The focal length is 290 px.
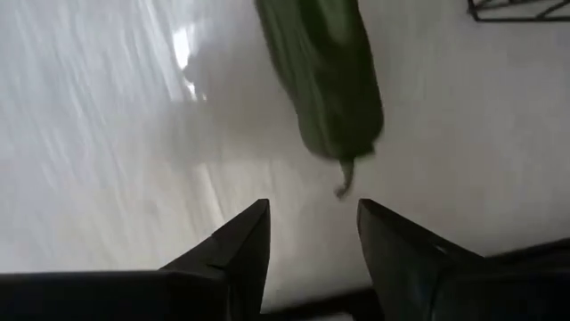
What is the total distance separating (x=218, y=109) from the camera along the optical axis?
14.7 centimetres

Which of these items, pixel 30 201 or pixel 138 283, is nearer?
pixel 138 283

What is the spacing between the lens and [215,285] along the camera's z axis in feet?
0.165

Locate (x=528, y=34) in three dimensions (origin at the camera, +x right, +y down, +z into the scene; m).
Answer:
(0.129, -0.069, 0.153)

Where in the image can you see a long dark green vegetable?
(325,76)

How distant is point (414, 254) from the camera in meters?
0.066

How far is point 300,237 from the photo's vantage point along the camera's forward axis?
16.9 cm

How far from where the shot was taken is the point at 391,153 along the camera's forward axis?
162 millimetres

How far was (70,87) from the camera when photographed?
0.451 ft

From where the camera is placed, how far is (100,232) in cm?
15.6

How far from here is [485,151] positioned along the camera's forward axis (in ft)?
0.548

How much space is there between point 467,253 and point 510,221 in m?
0.153

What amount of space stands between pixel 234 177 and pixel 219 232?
0.263 feet

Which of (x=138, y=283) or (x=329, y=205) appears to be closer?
(x=138, y=283)

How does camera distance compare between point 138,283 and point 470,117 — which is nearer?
point 138,283

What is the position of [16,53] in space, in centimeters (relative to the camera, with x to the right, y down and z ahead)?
(-12.5, -5.0, 13.2)

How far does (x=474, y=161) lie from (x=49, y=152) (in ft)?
0.758

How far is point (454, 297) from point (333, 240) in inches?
4.74
